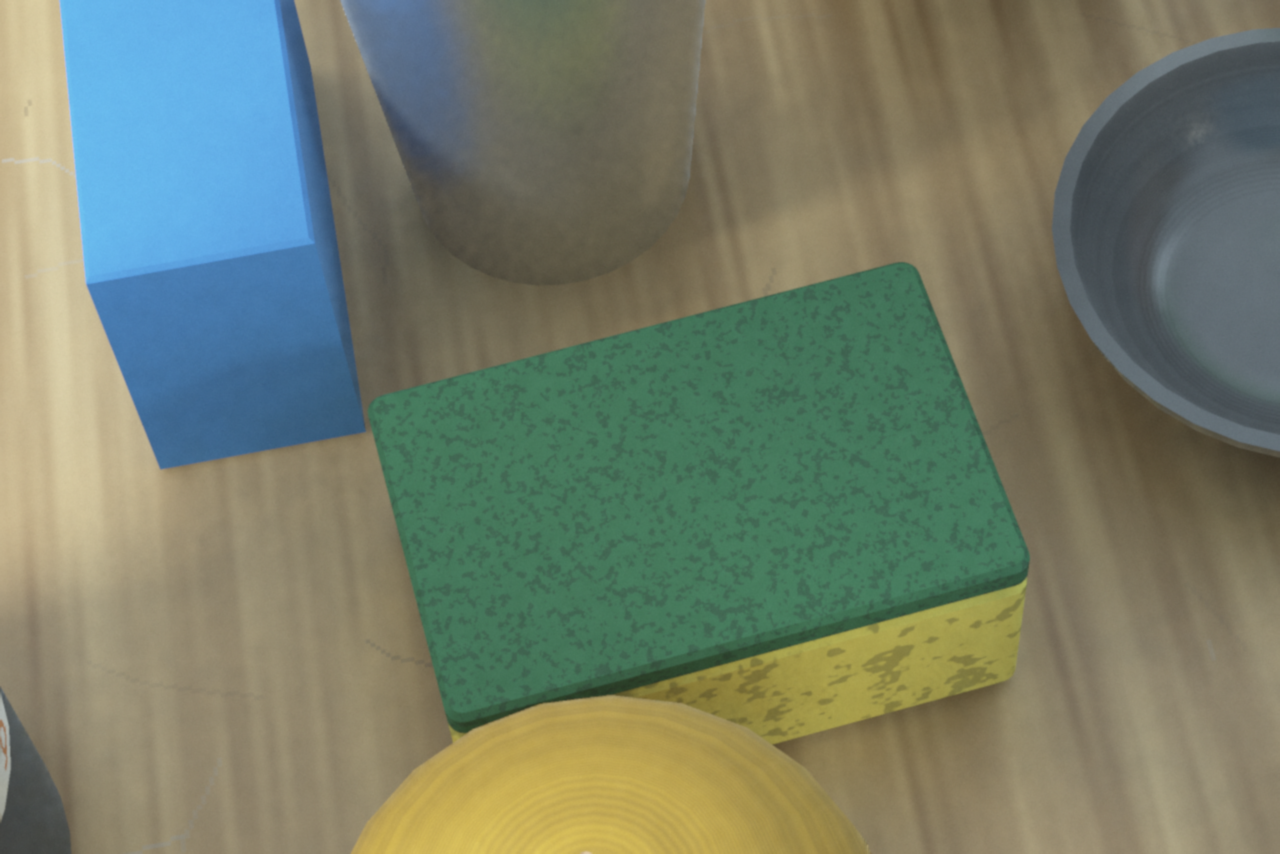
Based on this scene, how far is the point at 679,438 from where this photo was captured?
0.43 metres

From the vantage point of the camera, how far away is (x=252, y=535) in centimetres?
47.7

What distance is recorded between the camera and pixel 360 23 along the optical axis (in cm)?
44.6

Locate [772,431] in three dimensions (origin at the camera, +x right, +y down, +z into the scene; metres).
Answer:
(0.020, 0.001, 0.435)

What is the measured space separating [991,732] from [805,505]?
53 mm

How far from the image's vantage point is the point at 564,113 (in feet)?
1.48

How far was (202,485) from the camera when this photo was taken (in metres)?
0.48

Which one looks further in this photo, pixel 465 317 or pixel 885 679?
pixel 465 317

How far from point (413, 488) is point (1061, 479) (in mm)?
113

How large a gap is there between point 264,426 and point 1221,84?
176mm

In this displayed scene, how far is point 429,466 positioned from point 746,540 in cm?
5.1

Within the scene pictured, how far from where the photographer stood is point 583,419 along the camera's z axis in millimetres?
438

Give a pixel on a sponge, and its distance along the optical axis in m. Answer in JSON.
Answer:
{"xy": [713, 517], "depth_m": 0.428}

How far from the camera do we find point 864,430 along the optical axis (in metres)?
0.43

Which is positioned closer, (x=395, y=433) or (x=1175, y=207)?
(x=395, y=433)

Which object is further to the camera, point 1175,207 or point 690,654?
point 1175,207

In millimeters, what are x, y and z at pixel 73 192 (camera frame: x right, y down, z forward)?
(-104, -43, 516)

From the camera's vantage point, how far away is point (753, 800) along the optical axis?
1.221 feet
